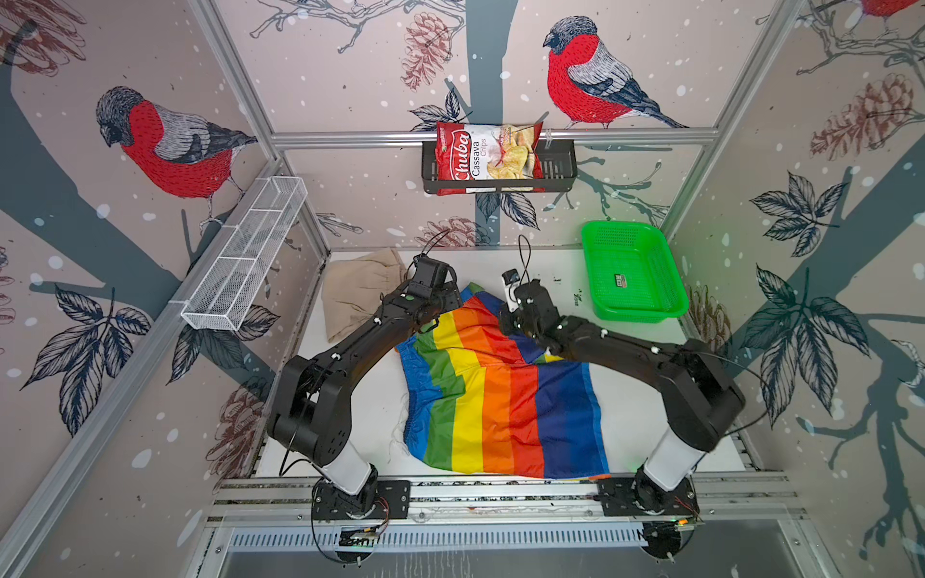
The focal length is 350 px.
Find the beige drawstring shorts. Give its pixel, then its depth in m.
(362, 279), 1.113 m
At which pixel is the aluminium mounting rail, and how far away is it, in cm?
(552, 500), 75.6 cm
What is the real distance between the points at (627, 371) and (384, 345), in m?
0.390
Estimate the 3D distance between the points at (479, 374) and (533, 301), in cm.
31.6
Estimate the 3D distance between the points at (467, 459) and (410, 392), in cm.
20.9
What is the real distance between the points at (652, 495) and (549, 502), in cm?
21.0
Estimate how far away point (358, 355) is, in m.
0.506
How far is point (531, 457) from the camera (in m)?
0.773
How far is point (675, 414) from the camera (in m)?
0.485
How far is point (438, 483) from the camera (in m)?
0.774
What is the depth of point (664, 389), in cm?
47.7
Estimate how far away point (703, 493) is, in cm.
76.1
